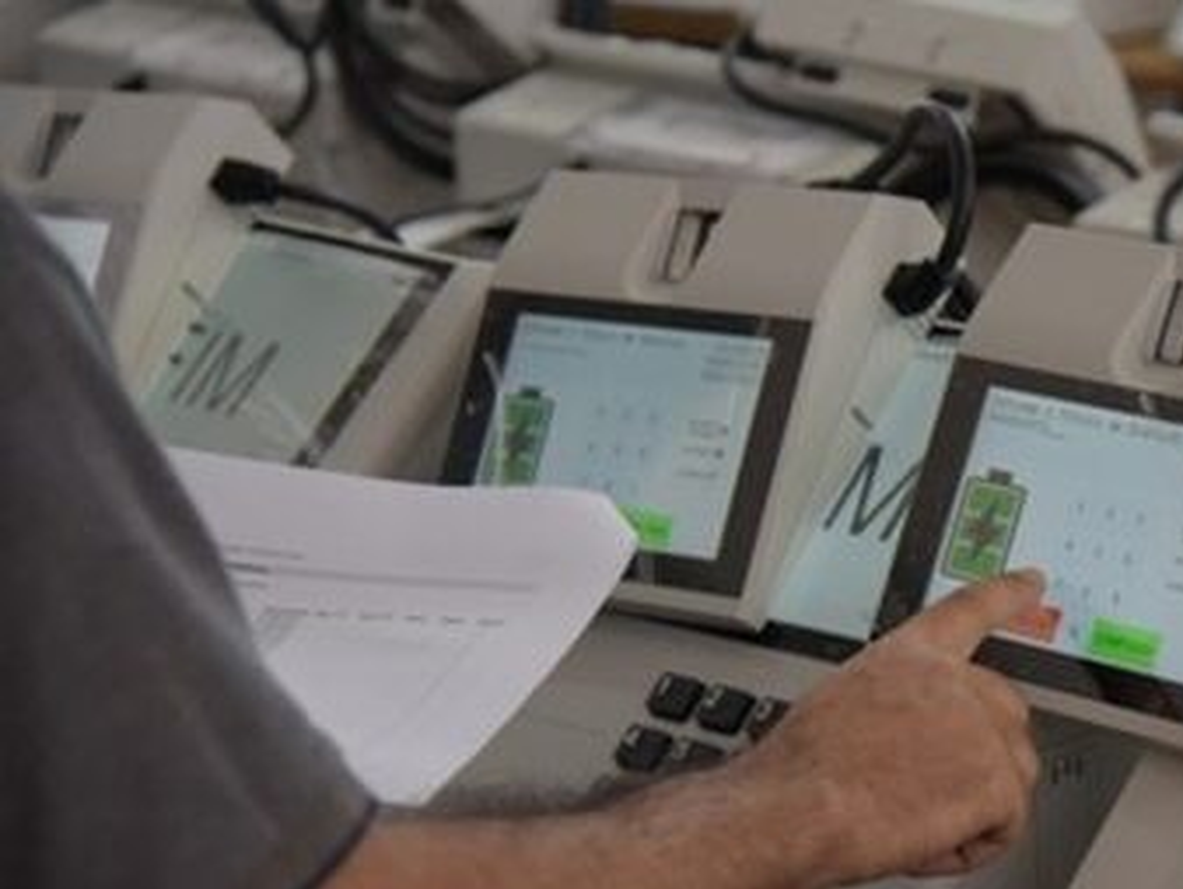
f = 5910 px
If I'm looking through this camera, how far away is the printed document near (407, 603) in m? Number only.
2.12
